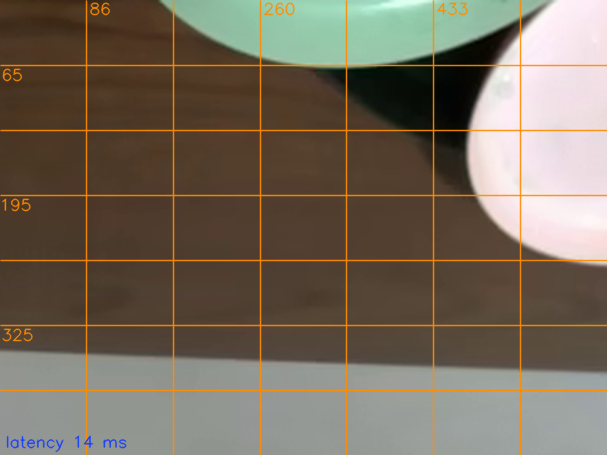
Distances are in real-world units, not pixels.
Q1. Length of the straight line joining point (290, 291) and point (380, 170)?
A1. That's roughly 5.2 inches.

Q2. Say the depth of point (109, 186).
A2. The camera is 16.6 inches from point (109, 186).

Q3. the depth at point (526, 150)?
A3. Estimated at 14.2 inches.

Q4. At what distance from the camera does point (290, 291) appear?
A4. I'd estimate 20.8 inches.

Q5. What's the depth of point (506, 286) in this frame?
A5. Roughly 21.2 inches.

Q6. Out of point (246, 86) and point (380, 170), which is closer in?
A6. The closer one is point (246, 86).

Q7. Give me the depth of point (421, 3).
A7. Maybe 11.3 inches.

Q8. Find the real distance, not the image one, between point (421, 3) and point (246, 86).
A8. Approximately 4.1 inches.

